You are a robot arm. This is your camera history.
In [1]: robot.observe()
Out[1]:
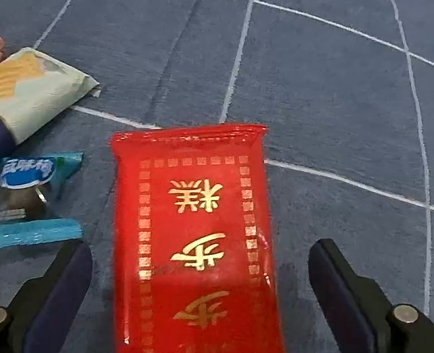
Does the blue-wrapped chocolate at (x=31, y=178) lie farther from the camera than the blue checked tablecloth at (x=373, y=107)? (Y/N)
N
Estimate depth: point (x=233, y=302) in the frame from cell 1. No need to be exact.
roughly 4 in
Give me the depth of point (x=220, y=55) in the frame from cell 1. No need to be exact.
roughly 8 in
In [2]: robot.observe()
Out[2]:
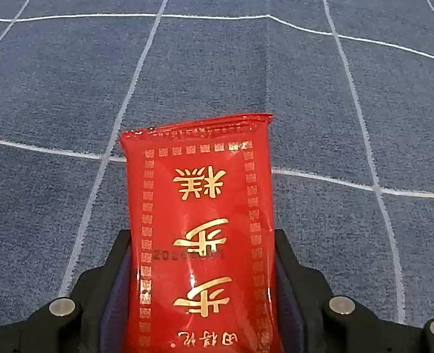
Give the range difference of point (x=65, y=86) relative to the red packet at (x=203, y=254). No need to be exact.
roughly 3 in
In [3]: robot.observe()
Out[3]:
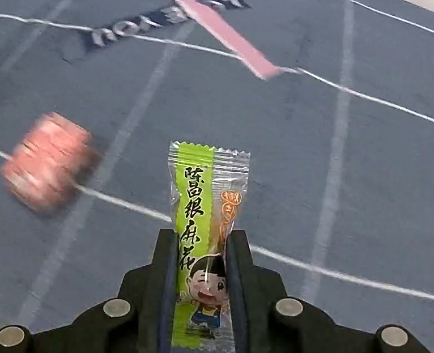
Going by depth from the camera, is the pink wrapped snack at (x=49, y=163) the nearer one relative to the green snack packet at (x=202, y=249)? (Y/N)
N
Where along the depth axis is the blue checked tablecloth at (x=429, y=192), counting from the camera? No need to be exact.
roughly 7 in
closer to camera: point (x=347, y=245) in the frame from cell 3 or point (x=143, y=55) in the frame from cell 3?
point (x=347, y=245) in the frame from cell 3
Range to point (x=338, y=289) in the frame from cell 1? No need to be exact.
roughly 4 in
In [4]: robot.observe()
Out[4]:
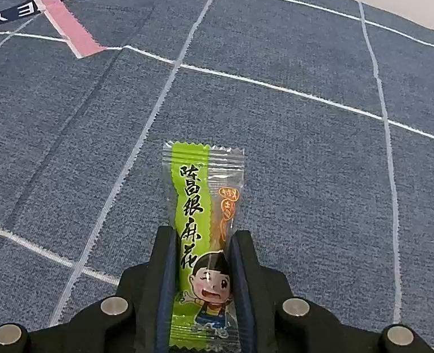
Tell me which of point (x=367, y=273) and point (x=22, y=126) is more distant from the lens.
point (x=22, y=126)
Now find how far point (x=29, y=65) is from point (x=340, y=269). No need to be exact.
roughly 8 in
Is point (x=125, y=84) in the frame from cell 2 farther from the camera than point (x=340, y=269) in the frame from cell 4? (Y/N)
Y
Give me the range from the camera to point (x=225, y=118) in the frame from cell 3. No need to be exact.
roughly 8 in
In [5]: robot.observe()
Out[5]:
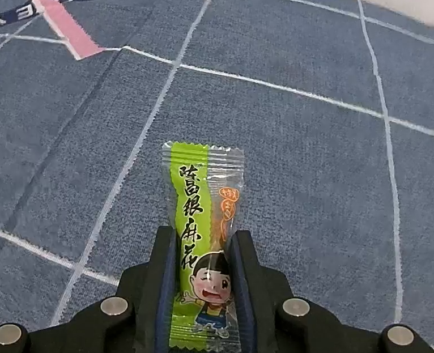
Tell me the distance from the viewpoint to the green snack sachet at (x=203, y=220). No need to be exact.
roughly 5 in
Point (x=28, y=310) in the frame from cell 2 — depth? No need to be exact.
roughly 4 in
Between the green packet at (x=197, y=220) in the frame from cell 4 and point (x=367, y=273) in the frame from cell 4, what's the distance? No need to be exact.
roughly 3 in
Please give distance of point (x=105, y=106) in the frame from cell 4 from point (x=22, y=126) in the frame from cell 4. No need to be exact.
roughly 2 in
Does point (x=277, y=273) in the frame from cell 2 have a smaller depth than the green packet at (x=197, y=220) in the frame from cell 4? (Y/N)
Y
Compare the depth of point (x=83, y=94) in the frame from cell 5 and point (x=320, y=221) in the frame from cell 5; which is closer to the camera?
point (x=320, y=221) in the frame from cell 5
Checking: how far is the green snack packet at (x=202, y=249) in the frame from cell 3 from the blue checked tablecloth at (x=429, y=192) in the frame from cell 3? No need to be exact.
roughly 6 in
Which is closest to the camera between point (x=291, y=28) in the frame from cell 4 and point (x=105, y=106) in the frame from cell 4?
point (x=105, y=106) in the frame from cell 4
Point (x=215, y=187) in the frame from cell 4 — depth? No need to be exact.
roughly 5 in
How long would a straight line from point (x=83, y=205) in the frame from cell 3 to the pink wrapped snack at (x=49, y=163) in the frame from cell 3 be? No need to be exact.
roughly 1 in
